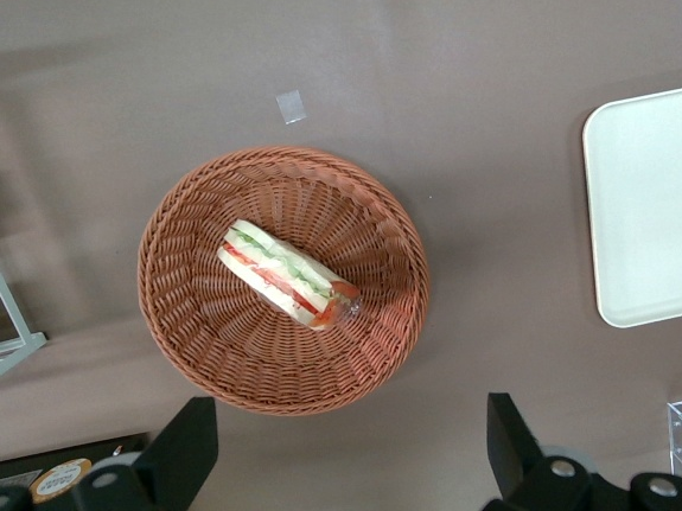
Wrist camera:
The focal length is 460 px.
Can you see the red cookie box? no
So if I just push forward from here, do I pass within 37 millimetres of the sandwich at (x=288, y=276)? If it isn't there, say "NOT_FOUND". no
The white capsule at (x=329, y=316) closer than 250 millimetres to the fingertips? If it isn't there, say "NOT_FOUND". NOT_FOUND
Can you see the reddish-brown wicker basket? yes
